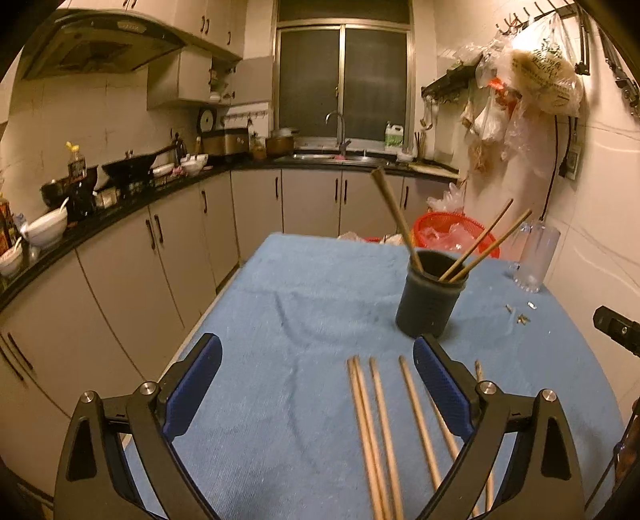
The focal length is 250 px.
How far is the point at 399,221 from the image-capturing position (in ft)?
0.888

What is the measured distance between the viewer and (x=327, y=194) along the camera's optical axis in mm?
1465

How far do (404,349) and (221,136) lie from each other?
154.9cm

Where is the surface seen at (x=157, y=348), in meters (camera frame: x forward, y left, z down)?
(0.926, 0.754, 0.384)

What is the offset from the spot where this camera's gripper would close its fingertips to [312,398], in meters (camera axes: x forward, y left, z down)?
(0.102, 0.006, 0.104)

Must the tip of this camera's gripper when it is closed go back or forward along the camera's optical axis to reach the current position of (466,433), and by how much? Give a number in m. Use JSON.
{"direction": "back", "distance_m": 0.077}

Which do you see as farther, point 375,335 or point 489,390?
point 375,335

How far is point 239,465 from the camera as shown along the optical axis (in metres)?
0.159

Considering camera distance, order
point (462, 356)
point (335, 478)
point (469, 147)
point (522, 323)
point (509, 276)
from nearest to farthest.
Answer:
point (335, 478)
point (462, 356)
point (522, 323)
point (509, 276)
point (469, 147)

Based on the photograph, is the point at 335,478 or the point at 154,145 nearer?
the point at 335,478

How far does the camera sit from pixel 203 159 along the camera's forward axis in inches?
49.96

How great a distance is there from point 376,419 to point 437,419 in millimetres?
70

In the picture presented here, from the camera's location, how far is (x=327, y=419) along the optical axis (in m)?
0.211

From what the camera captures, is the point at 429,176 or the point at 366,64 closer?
the point at 429,176

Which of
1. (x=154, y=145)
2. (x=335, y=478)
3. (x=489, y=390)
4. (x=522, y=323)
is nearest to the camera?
(x=489, y=390)

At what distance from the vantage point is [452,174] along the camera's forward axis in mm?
1259

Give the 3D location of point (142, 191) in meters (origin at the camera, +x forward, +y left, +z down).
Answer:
(0.871, 0.802, -0.342)

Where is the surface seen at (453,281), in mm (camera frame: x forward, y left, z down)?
(257, -158, 18)

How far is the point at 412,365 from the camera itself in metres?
0.270

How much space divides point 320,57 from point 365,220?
146.3 cm

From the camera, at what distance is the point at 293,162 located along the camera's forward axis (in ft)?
4.635

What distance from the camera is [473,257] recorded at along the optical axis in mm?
527

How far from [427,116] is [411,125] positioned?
0.542 feet

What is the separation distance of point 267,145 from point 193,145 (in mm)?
661

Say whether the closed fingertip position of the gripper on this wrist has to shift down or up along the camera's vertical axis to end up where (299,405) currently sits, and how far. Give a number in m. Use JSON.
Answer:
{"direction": "down", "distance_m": 0.108}

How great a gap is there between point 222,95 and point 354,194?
1486mm

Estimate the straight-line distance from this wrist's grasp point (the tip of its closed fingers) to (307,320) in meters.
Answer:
0.212
